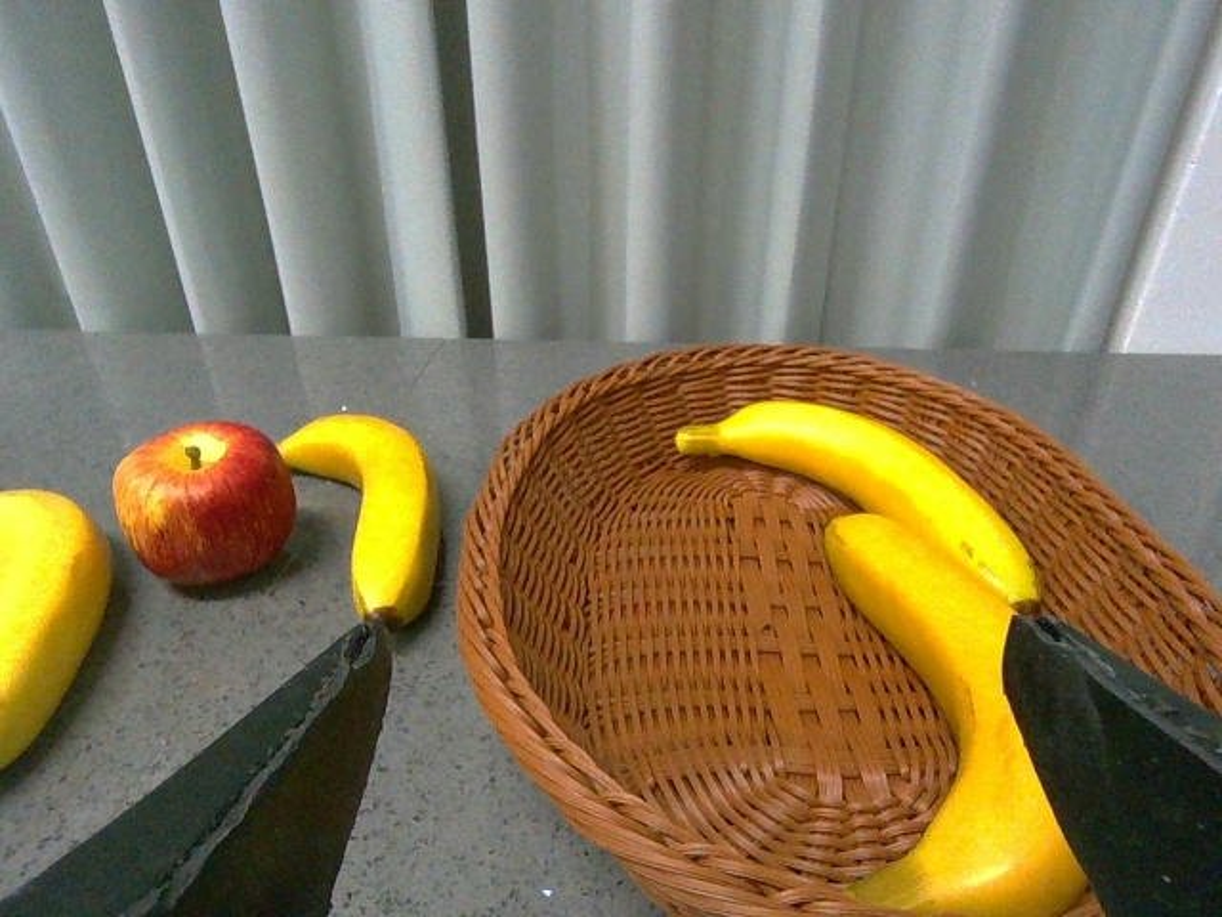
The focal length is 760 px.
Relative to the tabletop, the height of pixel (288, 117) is 17 centimetres.
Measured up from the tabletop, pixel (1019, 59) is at 21 centimetres.
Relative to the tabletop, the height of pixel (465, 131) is 16 centimetres.
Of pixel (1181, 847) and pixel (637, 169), pixel (637, 169) is lower.
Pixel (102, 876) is 17 centimetres above the tabletop.
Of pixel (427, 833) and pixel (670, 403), pixel (670, 403) is higher.
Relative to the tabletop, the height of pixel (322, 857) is 15 centimetres.
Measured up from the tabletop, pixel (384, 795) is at 0 centimetres.
